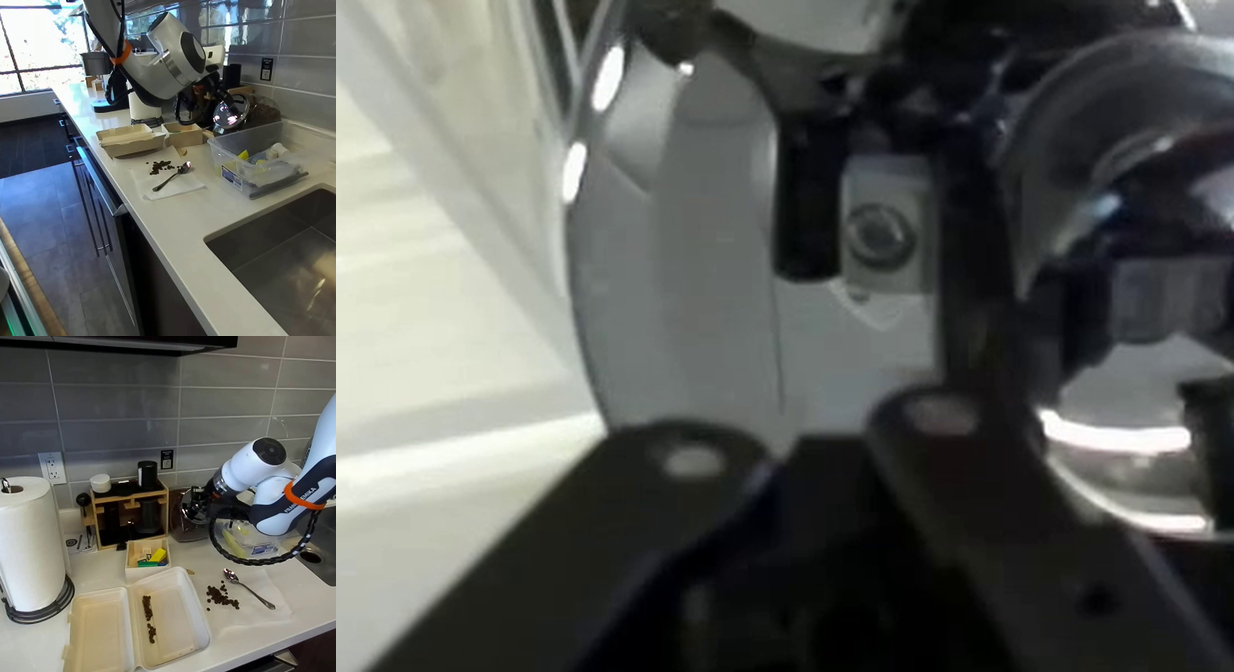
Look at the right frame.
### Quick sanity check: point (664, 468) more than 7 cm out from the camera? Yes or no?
yes

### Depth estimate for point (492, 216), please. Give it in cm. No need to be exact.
24 cm

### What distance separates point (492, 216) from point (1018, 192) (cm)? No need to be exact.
10 cm

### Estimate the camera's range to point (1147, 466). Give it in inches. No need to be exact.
7 in

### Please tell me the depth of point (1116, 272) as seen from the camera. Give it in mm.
145 mm

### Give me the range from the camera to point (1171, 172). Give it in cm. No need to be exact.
15 cm

